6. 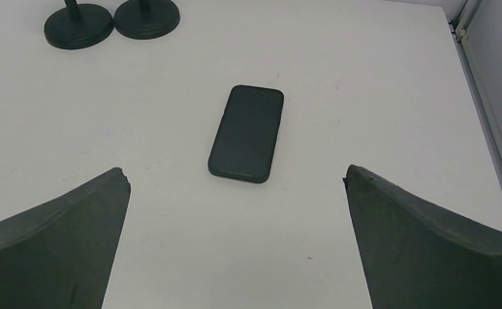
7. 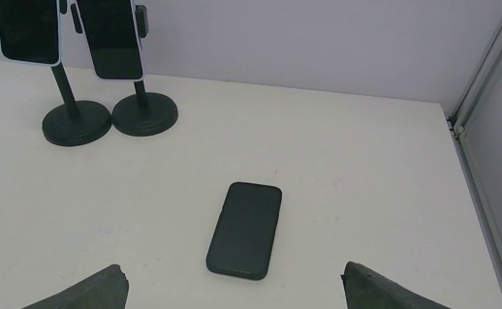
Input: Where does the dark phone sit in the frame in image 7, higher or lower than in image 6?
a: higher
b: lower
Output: b
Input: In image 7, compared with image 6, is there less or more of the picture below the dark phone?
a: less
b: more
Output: a
